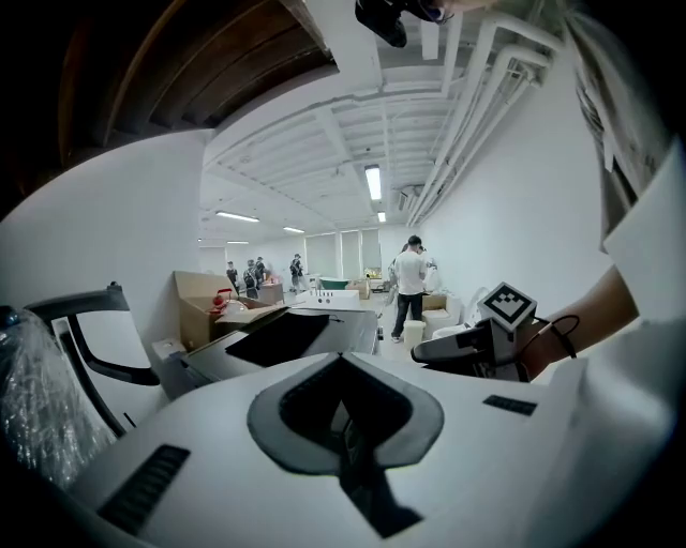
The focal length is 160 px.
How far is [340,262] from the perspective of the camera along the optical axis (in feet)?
16.031

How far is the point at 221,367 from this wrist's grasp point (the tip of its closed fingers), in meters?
0.454

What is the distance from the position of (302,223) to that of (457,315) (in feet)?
14.523

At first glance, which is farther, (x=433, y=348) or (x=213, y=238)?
(x=213, y=238)

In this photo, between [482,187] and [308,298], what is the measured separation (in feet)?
12.667

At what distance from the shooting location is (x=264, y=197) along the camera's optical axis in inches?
119.23

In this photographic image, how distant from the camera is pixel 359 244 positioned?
4840 mm

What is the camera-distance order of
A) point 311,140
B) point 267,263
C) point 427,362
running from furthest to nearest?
point 267,263, point 311,140, point 427,362

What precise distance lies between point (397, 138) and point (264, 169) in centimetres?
195.9

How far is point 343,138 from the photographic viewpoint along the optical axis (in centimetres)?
156.6

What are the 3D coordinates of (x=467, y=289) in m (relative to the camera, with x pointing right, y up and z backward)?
(1.975, -0.196, -2.148)

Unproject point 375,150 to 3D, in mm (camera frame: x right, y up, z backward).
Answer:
(477, 1760, -1880)

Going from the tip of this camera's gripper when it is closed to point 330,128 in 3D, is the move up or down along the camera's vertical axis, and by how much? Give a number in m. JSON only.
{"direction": "up", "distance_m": 1.503}

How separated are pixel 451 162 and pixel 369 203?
7.103 ft

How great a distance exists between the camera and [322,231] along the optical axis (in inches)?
188.95

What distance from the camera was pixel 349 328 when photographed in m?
0.606

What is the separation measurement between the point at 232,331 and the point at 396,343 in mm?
2485

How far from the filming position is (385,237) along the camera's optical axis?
188.26 inches

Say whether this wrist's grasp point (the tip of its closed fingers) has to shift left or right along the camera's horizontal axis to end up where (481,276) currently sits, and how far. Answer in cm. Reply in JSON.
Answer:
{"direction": "right", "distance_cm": 184.8}

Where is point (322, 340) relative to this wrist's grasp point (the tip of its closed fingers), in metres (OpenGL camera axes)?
(-0.072, -0.161, -0.408)

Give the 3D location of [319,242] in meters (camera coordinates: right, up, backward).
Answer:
(-0.653, 1.067, -4.882)

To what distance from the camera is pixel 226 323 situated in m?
0.639

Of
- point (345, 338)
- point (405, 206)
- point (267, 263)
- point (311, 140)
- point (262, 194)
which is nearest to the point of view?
point (345, 338)

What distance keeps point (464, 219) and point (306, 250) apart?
162.56 inches

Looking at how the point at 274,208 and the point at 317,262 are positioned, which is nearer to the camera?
the point at 274,208

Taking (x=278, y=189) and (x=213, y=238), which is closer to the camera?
(x=278, y=189)

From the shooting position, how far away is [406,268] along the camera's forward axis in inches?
87.55
